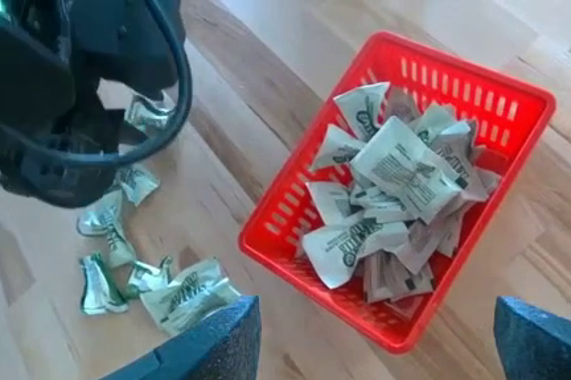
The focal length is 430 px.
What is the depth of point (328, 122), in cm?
25.4
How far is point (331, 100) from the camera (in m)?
0.251
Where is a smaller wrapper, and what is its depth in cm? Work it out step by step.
Location: (102, 298)
Edges: (103, 259), (104, 313)
Apparent span = √((104 − 103)² + (313 − 259)²) = 54 px
Physical span ≈ 4.1 cm
Distance = focal length × physical span / apparent span = 430 × 4.1 / 54 = 32.6 cm
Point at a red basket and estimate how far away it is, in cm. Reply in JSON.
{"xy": [510, 106], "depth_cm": 23.6}
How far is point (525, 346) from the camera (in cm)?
9.1
